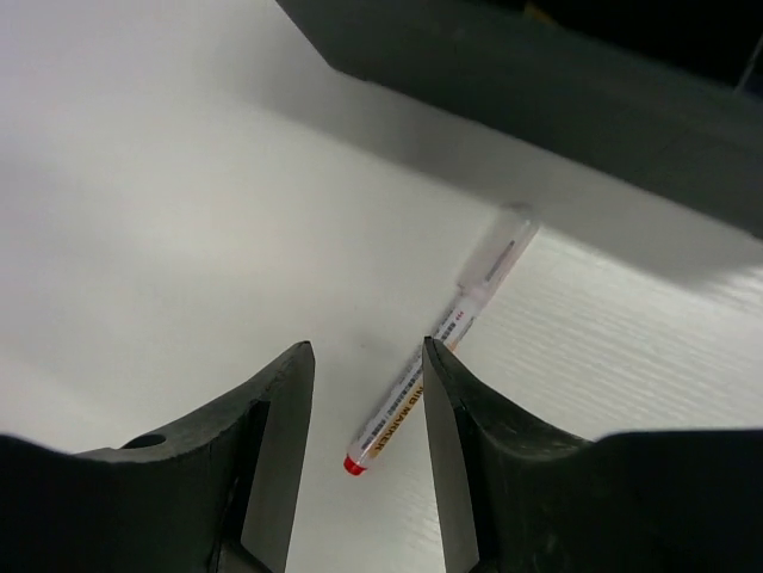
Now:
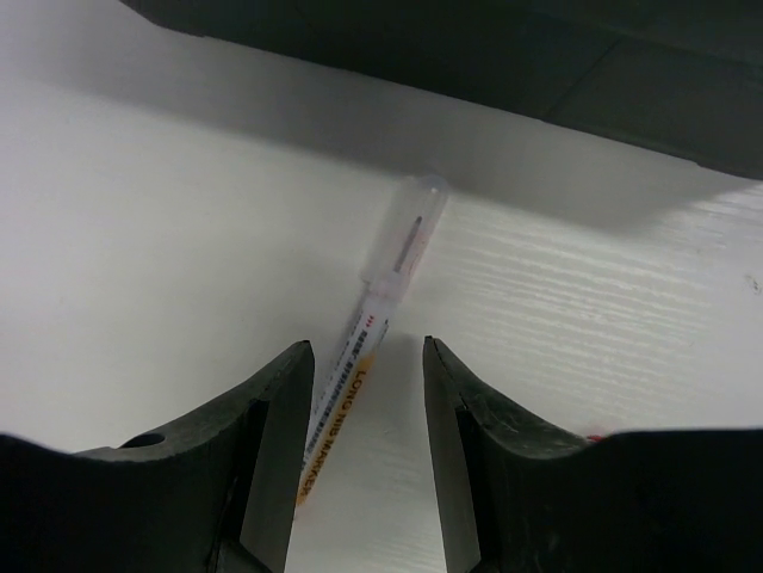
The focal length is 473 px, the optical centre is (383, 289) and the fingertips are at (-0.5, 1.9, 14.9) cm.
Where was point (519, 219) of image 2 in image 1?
[593, 255]
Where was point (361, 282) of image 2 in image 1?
[456, 286]
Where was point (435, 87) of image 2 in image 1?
[540, 142]
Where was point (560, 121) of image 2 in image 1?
[643, 184]
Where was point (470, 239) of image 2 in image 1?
[550, 265]
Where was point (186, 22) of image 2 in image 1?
[355, 67]
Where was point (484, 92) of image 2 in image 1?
[581, 153]
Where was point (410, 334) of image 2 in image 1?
[488, 333]
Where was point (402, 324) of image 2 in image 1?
[482, 325]
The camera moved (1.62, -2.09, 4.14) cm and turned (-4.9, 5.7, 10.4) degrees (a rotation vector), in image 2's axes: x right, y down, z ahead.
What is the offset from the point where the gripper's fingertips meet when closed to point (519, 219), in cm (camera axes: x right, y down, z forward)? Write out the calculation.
Same point in image 1: (593, 255)
Lens distortion: small
With the camera's turn undone = (593, 255) rotated by (4.9, -5.7, -10.4) degrees = (529, 184)
Shift in y = 184 − 219 = -35 px
Pixels from centre = 184 − 289 = -105 px
Depth = (focal length × move down − pixels from centre × move ahead) / shift = (473 × (-2.09) − (-105) × 4.14) / (-35) = (-988.57 − (-434.7)) / (-35) = -553.87 / (-35) = 15.8 cm
Right of the camera = (x − centre x) × depth / focal length = (519 − 383) × 15.8 / 473 = 4.5 cm
Down from the camera = (y − centre y) × depth / focal length = (219 − 289) × 15.8 / 473 = -2.3 cm
Offset = (right, down, depth) − fingertips = (4.5, -2.3, 15.8) − (-0.5, 1.9, 14.9) = (5.0, -4.2, 0.9) cm
Would the fingertips close on that exact spot? no
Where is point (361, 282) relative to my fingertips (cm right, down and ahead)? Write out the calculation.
Same point in image 1: (456, 286)
Lens distortion: small
With the camera's turn undone = (456, 286) rotated by (4.9, -5.7, -10.4) degrees = (403, 237)
Shift in y = 237 − 282 = -45 px
Pixels from centre = 237 − 289 = -52 px
Depth = (focal length × move down − pixels from centre × move ahead) / shift = (473 × (-2.09) − (-52) × 4.14) / (-45) = (-988.57 − (-215.28)) / (-45) = -773.29 / (-45) = 17.2 cm
Right of the camera = (x − centre x) × depth / focal length = (361 − 383) × 17.2 / 473 = -0.8 cm
Down from the camera = (y − centre y) × depth / focal length = (282 − 289) × 17.2 / 473 = -0.3 cm
Offset = (right, down, depth) − fingertips = (-0.8, -0.3, 17.2) − (-0.5, 1.9, 14.9) = (-0.3, -2.2, 2.3) cm
Would the fingertips close on that exact spot? no
